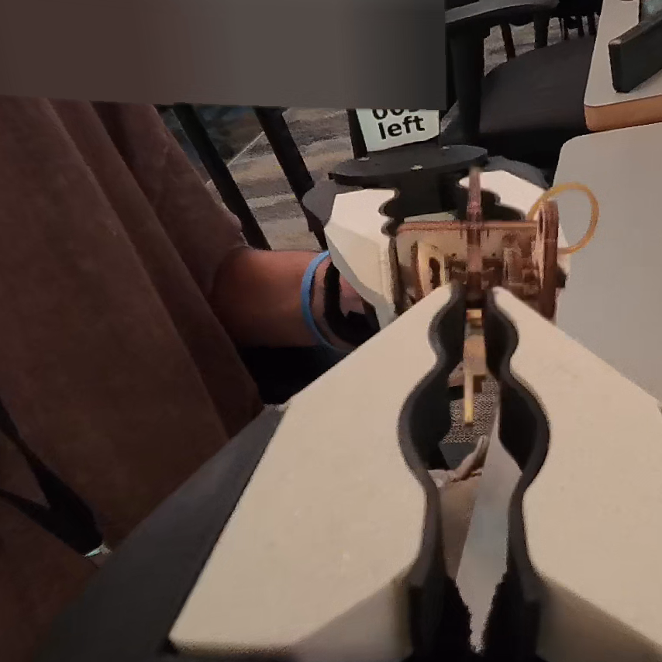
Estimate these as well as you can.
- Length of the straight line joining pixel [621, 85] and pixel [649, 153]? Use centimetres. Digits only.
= 13.1
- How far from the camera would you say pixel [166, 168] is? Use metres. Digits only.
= 0.422
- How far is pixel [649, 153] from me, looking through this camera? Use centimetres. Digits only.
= 60.8
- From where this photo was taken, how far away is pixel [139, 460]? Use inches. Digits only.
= 12.7
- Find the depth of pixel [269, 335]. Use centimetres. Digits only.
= 43.7
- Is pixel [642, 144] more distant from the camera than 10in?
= yes
